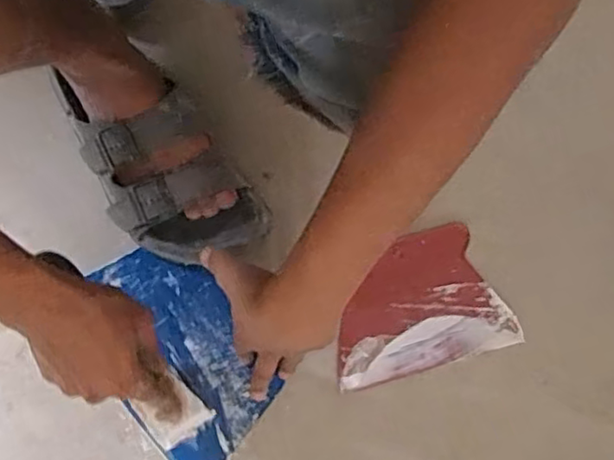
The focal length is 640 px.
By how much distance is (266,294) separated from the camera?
394mm

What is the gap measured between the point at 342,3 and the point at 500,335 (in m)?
0.354

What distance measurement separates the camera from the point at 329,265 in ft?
1.210

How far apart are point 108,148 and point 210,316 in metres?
0.172

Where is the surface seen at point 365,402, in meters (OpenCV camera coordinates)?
(0.052, 0.154, 0.574)

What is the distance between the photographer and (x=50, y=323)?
450mm

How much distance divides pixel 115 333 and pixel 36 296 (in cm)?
6.0

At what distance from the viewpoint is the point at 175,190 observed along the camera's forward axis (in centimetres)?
56.7

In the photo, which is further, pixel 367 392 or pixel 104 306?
pixel 367 392

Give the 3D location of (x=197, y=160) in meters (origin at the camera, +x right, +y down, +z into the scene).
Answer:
(-0.098, -0.062, 0.572)

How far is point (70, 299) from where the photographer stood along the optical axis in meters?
0.445

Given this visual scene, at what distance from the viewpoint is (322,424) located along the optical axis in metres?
0.568

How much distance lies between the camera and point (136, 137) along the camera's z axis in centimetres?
55.1

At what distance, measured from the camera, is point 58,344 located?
45.5 centimetres

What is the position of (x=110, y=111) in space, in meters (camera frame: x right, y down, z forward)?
(-0.167, -0.101, 0.544)

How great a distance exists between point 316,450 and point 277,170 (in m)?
0.256

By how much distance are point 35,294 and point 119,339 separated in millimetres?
67

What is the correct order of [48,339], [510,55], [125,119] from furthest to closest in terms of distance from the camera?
[125,119] > [48,339] > [510,55]

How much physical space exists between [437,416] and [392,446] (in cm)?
4.8

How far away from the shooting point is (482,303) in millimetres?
592

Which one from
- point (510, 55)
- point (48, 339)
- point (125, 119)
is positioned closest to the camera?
point (510, 55)

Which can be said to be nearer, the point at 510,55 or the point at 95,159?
the point at 510,55
